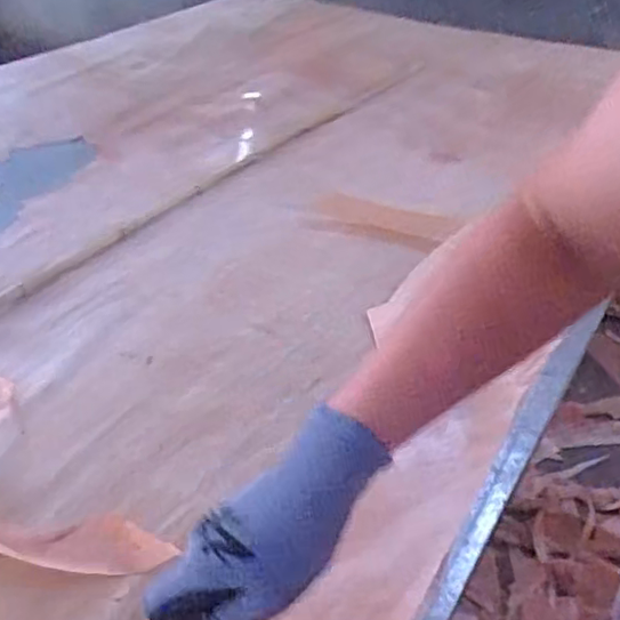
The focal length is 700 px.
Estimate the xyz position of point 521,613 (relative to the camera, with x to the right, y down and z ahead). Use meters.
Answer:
(0.375, 0.541, 1.282)

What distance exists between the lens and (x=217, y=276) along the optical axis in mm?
806

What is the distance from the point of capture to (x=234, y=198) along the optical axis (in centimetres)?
99.1

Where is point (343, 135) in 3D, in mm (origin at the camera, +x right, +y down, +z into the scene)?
(56, -300, 1194)

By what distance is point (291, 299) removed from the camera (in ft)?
2.555

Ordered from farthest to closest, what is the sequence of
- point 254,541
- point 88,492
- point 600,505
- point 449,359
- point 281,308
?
point 600,505
point 281,308
point 88,492
point 449,359
point 254,541

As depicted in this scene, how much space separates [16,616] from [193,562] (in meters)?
0.164

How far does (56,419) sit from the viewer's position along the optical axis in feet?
2.052

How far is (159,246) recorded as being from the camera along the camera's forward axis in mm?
865

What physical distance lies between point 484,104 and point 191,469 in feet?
3.375

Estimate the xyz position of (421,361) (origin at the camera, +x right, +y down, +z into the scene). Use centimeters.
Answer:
(7.0, 3.2, 44.2)

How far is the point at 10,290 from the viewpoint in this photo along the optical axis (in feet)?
2.466

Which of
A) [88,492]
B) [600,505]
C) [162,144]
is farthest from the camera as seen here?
[600,505]

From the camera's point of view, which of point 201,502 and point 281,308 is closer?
point 201,502

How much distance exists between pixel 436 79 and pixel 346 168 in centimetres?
36.9

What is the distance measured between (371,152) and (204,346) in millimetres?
612

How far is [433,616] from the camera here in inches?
20.37

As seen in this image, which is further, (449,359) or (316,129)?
(316,129)

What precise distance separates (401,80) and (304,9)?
1.689 ft

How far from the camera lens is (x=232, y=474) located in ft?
1.914

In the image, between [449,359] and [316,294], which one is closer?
[449,359]

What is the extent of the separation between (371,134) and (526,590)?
2.868 feet

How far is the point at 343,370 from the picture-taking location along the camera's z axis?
0.694 meters
